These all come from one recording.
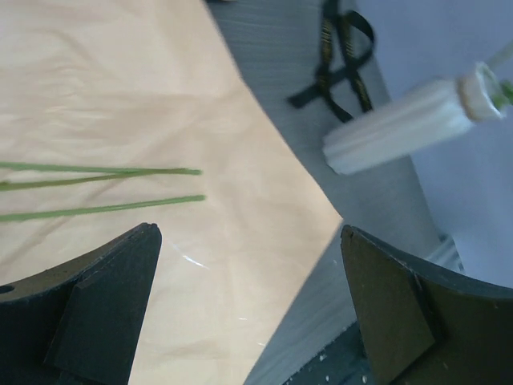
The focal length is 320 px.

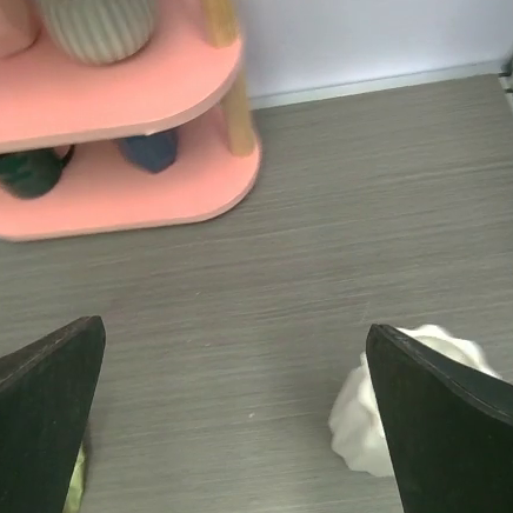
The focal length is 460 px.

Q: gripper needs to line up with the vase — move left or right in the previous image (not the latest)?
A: right
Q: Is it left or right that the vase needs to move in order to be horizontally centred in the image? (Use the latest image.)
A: right
